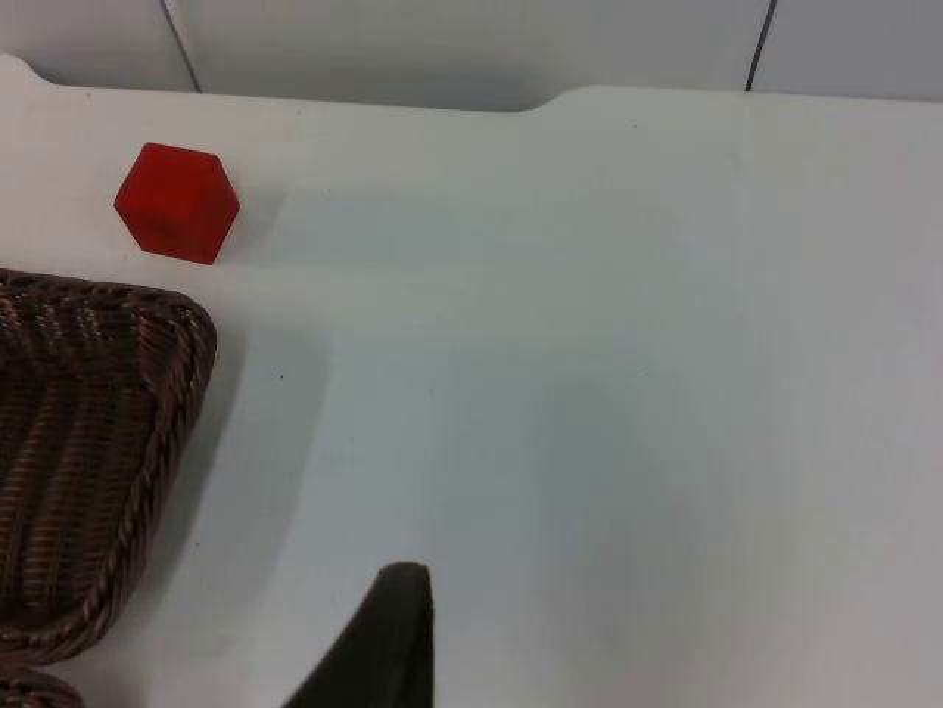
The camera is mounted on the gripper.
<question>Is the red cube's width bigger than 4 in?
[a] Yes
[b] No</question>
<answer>b</answer>
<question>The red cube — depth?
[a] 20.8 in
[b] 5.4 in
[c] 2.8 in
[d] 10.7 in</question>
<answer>a</answer>
